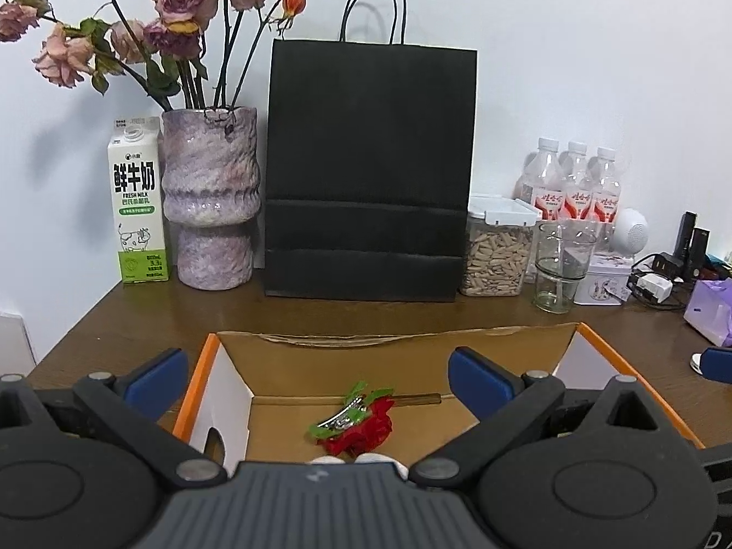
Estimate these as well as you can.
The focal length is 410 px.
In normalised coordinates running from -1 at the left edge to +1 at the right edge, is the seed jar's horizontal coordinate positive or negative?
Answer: positive
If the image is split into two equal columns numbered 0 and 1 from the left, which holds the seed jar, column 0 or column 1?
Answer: column 1
